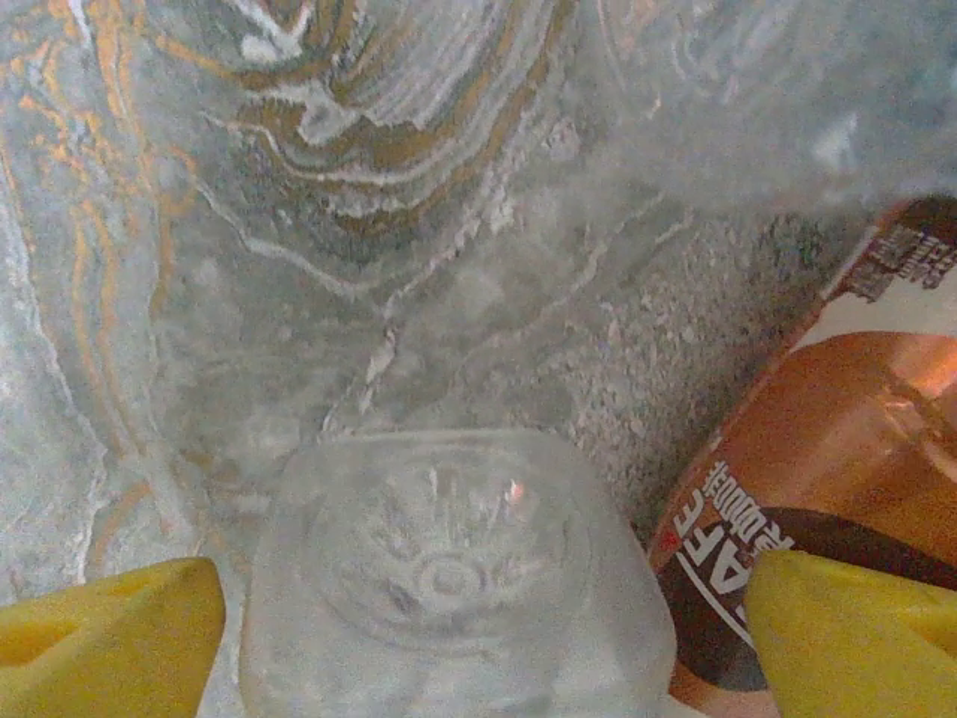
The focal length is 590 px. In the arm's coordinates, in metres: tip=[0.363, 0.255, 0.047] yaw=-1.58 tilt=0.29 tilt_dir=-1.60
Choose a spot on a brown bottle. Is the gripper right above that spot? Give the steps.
Brown bottle: pixel (838, 450)
Where the gripper would land: (444, 475)
Gap right in the picture ≈ 0.052 m
Gap up in the picture ≈ 0.021 m
Picture right, in the arm's axes = (cos(yaw), sin(yaw)) = (cos(-1.58), sin(-1.58)) = (-0.009, -1.000)
Picture up, in the arm's axes = (-sin(yaw), cos(yaw)) = (1.000, -0.009)
Move = gap right × picture right + gap up × picture up = 0.052 × (-0.009, -1.000) + 0.021 × (1.000, -0.009) = (0.021, -0.052) m
New position = tip + move = (0.363, 0.255) + (0.021, -0.052) = (0.384, 0.203) m
Distance to move = √(0.021² + (-0.052)²) = 0.056 m
Lined up (within 0.02 m)? 0.056 ≥ 0.02, so no
